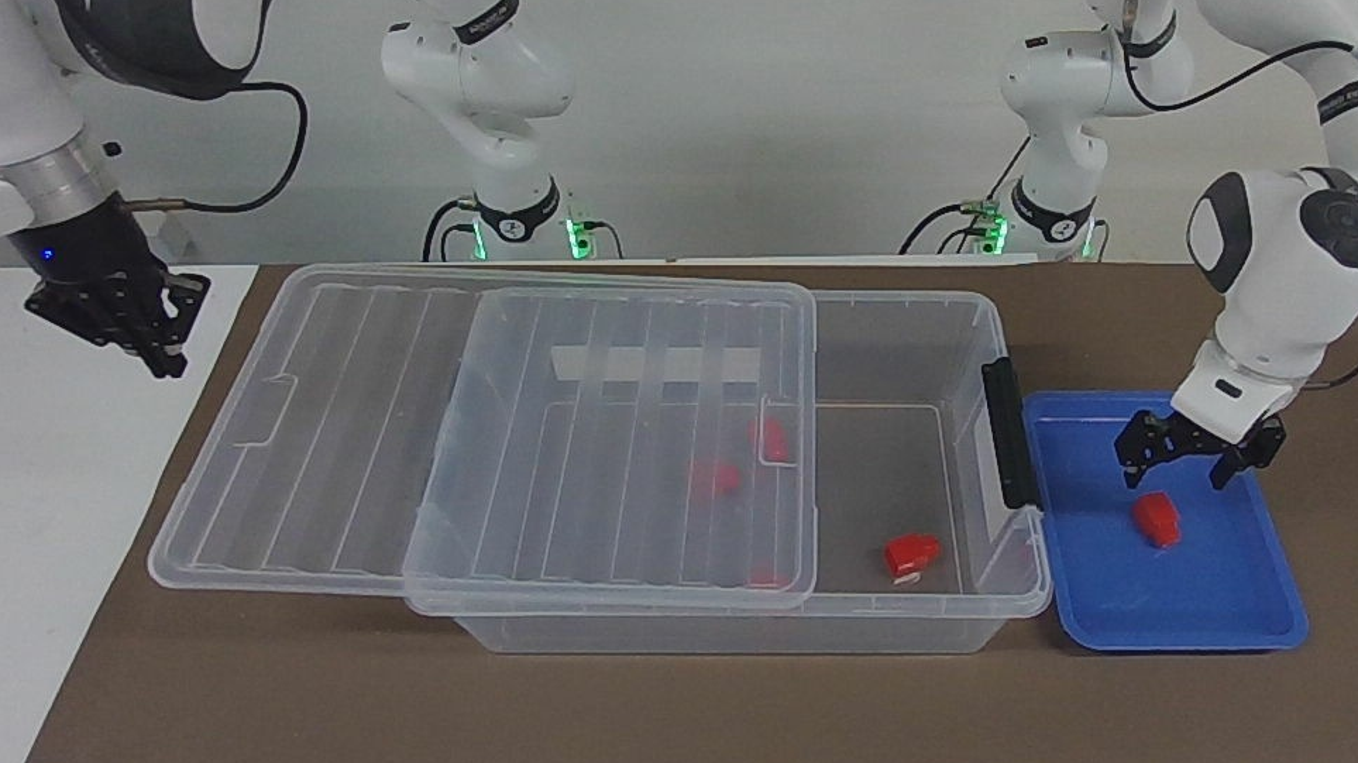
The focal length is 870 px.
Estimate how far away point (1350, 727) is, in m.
0.88
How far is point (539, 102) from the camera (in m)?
1.10
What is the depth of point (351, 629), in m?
0.92
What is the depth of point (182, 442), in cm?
103.6
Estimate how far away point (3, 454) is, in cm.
102.9
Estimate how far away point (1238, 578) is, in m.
0.97
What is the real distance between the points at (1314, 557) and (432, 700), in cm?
97.7
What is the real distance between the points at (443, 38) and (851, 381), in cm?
66.7
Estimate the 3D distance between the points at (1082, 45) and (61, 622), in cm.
135.2
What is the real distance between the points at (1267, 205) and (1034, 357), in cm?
47.3
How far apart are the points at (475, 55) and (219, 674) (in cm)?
75.7
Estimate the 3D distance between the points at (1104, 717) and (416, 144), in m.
1.65
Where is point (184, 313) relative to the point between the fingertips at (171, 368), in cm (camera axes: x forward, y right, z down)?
-5.8, 5.2, -4.0
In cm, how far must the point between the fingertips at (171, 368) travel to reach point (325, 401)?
14.0
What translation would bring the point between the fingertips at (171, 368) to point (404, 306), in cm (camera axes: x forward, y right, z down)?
19.4, 11.5, -8.2
